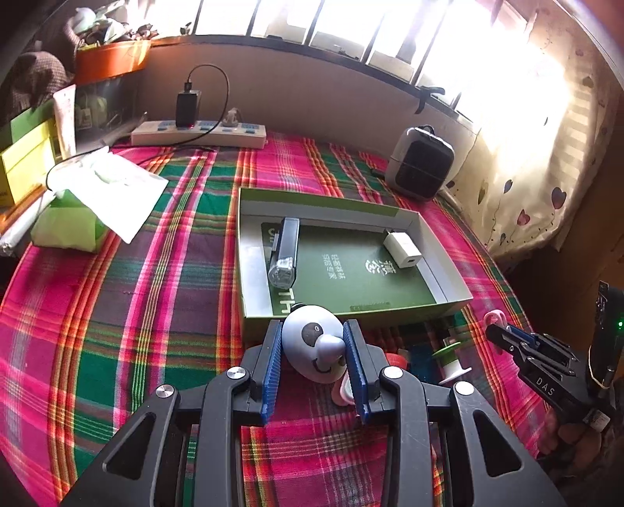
Q: Is it the case that point x=348, y=149 lies farther from the camera than point x=248, y=455?
A: Yep.
Q: Is it the case that point x=262, y=148 lies farther from the camera than point x=301, y=139?
A: Nope.
Q: Is it the case that point x=357, y=339 lies farther from the camera than point x=236, y=293?
A: Nope.
Q: Tell me if point x=297, y=313 is nearer to the camera than 0.05 metres.
A: Nope.
Q: Point x=357, y=339 to point x=248, y=455, how far? Measure in m. Leave out the unit.
A: 0.105
